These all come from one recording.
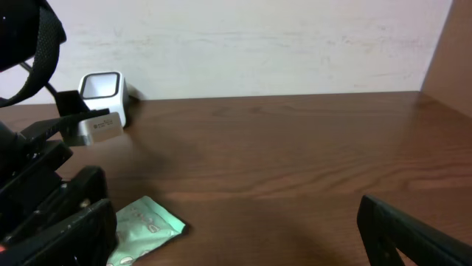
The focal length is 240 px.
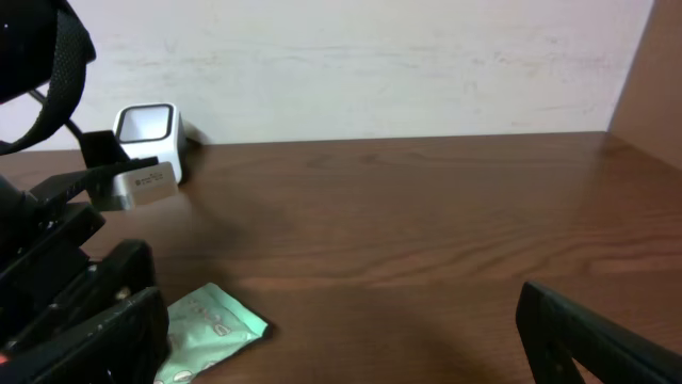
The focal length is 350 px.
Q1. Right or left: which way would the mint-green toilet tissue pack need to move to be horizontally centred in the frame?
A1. right

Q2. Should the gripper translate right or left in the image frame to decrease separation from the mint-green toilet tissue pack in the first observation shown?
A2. left

